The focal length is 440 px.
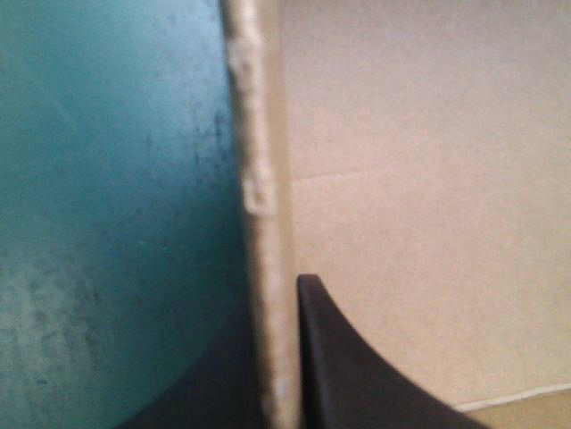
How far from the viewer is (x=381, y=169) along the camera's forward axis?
0.657ft

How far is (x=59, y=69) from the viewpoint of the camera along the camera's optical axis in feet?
0.622

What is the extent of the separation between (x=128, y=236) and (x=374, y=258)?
11.1 cm

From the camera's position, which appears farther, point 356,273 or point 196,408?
point 356,273

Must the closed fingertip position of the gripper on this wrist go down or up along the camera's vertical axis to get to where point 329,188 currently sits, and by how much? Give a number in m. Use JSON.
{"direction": "up", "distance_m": 0.033}

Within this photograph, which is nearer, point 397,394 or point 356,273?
point 397,394

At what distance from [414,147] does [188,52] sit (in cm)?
11.0

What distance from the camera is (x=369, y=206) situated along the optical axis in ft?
0.660

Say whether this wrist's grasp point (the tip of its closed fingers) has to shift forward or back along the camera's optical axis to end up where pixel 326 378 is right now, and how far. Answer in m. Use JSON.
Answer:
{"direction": "back", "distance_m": 0.049}

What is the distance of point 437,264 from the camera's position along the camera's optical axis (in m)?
0.206

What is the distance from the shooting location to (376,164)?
20.0cm

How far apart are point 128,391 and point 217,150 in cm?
11.3

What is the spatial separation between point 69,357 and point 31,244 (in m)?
0.051

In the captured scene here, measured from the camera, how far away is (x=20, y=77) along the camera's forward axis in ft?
0.616

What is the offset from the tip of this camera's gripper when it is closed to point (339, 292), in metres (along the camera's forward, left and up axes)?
(0.080, -0.025, -0.014)

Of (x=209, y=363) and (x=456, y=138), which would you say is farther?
(x=456, y=138)

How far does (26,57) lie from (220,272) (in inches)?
4.86

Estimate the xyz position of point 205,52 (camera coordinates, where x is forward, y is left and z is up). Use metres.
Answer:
(0.198, 0.034, 0.063)

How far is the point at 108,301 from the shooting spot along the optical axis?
0.634 ft

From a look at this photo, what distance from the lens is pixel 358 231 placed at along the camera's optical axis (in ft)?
0.661

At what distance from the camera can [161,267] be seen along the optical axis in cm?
19.6

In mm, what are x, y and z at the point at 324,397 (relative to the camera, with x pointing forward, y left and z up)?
(66, -6, -30)

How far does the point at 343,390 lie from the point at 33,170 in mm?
171

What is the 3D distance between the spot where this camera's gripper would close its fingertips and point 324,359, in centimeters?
4.4

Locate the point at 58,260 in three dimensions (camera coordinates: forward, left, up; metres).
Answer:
(0.190, 0.095, -0.029)
